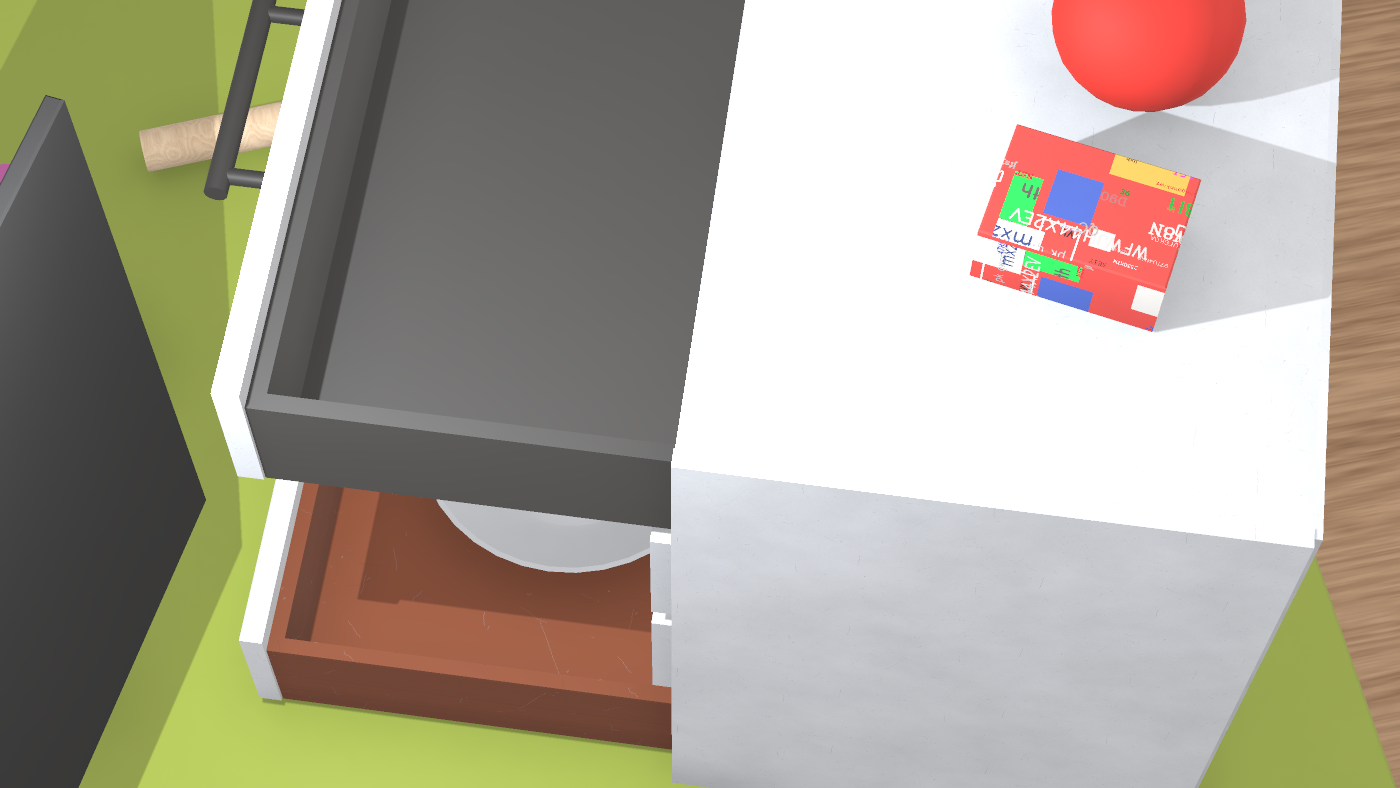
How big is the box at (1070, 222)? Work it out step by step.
Physical span ≈ 8.0 cm
Endpoints: (990, 198), (1176, 255)
Span in the image = sqrt((1176 - 990)^2 + (255 - 198)^2) = 195 px
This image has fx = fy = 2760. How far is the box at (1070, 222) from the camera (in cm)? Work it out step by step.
Depth = focal length * physical span / span in the image = 2760 * 8.0 / 195 = 113.2 cm
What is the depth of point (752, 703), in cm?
135.1
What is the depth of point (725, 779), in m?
1.453
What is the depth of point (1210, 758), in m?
1.345
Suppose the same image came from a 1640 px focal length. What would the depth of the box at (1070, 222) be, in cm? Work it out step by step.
Depth = focal length * physical span / span in the image = 1640 * 8.0 / 195 = 67.3 cm
